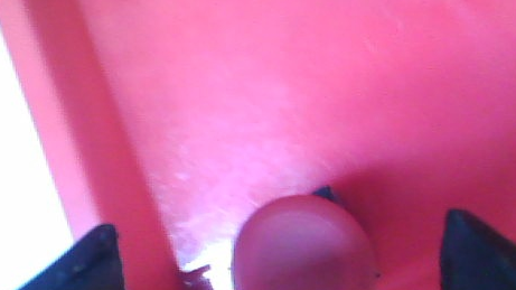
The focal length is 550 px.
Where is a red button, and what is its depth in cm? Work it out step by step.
Position in the image: (303, 270)
Endpoints: (233, 270), (375, 270)
Size in pixels = 375 - 233 = 142 px
True size ≈ 3.6 cm
Distance = focal length * true size / size in pixels = 550 * 3.6 / 142 = 13.9 cm
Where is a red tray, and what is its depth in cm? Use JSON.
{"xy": [392, 22], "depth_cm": 22.1}
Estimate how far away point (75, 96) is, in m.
0.211
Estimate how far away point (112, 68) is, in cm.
23.3
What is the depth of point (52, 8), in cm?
22.1
